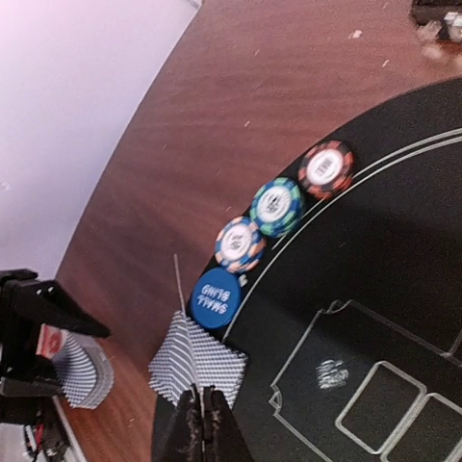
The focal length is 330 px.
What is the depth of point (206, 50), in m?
0.426
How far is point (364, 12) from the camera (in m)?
0.243
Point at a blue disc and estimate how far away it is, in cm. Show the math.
Location: (216, 297)
Edges: (202, 326), (228, 272)
Apparent size = √((228 - 202)² + (326 - 272)²) = 60 px
Actual size ≈ 4.7 cm
Depth = focal length · actual size / apparent size = 330 · 4.7 / 60 = 25.9 cm
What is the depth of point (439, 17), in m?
0.157
